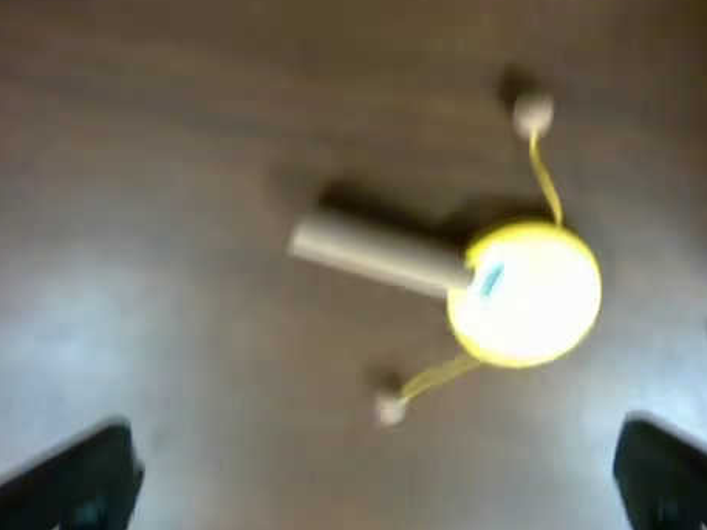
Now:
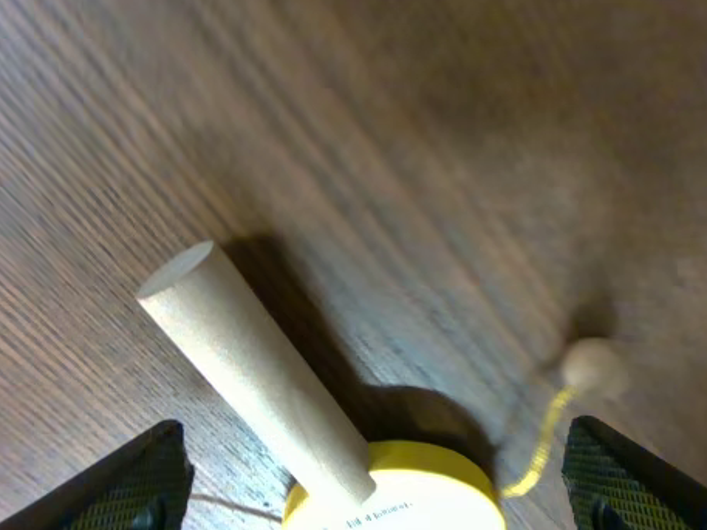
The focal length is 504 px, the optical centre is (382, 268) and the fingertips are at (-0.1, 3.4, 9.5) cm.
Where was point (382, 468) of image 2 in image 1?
[473, 257]
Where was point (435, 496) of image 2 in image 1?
[515, 249]
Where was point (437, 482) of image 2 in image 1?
[510, 241]
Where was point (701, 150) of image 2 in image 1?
out of view
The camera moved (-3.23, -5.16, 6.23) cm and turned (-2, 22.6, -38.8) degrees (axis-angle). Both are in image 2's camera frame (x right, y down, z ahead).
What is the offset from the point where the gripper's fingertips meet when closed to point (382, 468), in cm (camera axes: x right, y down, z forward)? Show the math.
Match in image 1: (473, 257)
Lens distortion: small
Without the rotation = (473, 257) rotated by (2, -22.6, 38.8) degrees = (279, 234)
Shift in y = 234 - 468 = -234 px
Pixels from centre = 234 - 268 = -34 px
Depth = (focal length · move down - pixels from centre · move ahead) / shift = (504 · (-5.16) - (-34) · 6.23) / (-234) = (-2600.64 - (-211.82)) / (-234) = -2388.82 / (-234) = 10.2 cm
Right of the camera = (x - centre x) · depth / focal length = (382 - 382) · 10.2 / 504 = 0.0 cm
Down from the camera = (y - centre y) · depth / focal length = (468 - 268) · 10.2 / 504 = 4.0 cm
From the fingertips = (right, down, depth) - fingertips = (0.0, 4.0, 10.2) - (-0.1, 3.4, 9.5) = (0.1, 0.6, 0.7) cm
Between the fingers? yes
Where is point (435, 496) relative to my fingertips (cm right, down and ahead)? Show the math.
Match in image 1: (515, 249)
Lens distortion: small
Without the rotation = (515, 249) rotated by (2, -22.6, 38.8) degrees = (316, 254)
Shift in y = 254 - 496 = -242 px
Pixels from centre = 254 - 268 = -14 px
Depth = (focal length · move down - pixels from centre · move ahead) / shift = (504 · (-5.16) - (-14) · 6.23) / (-242) = (-2600.64 - (-87.22)) / (-242) = -2513.42 / (-242) = 10.4 cm
Right of the camera = (x - centre x) · depth / focal length = (435 - 382) · 10.4 / 504 = 1.1 cm
Down from the camera = (y - centre y) · depth / focal length = (496 - 268) · 10.4 / 504 = 4.7 cm
From the fingertips = (right, down, depth) - fingertips = (1.1, 4.7, 10.4) - (-0.1, 3.4, 9.5) = (1.2, 1.3, 0.9) cm
Between the fingers? maybe
